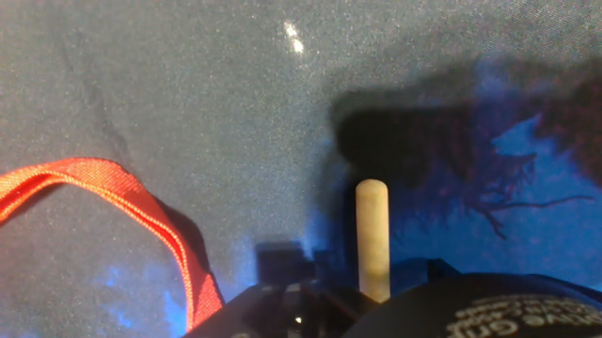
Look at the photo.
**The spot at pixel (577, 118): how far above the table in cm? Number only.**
0.0

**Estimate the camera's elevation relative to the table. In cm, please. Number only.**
20.2

